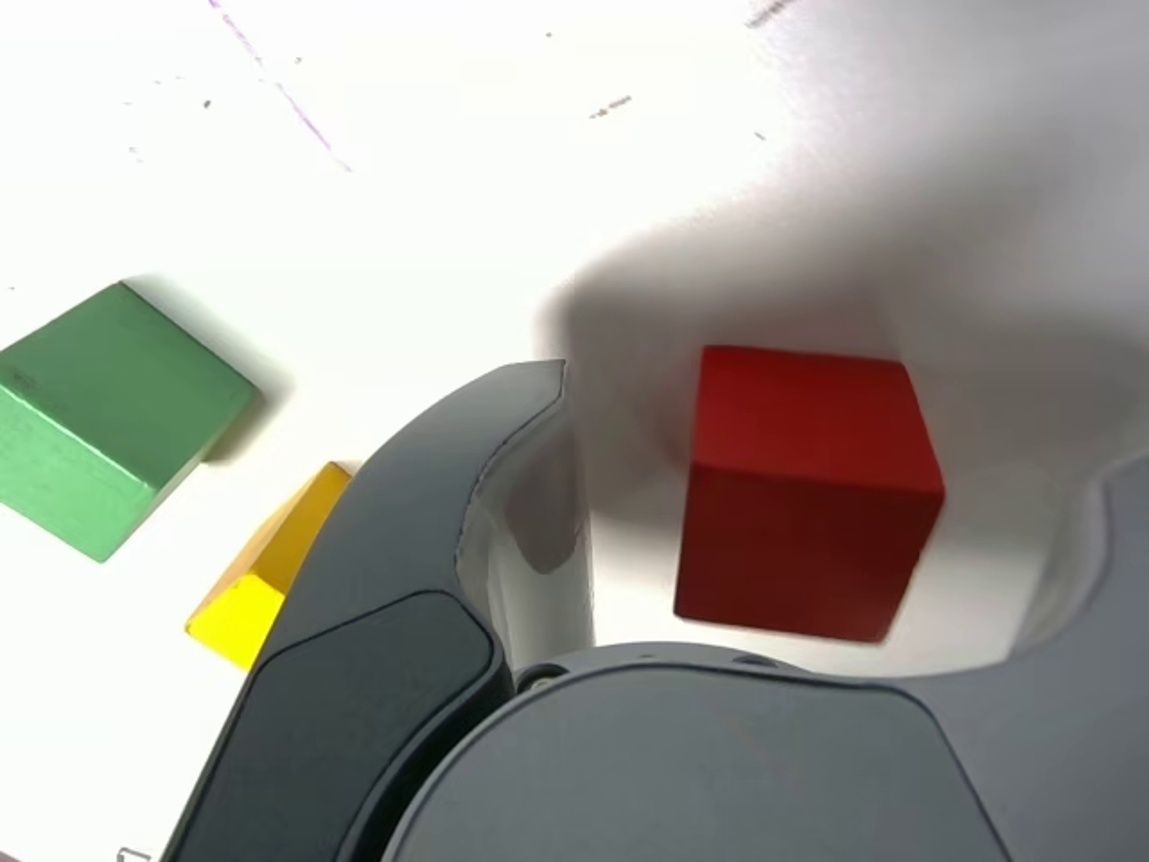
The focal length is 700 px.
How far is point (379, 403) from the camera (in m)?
0.173
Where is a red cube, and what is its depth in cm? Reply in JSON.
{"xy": [808, 496], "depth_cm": 11.4}
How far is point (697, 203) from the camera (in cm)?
12.9
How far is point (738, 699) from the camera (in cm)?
5.8
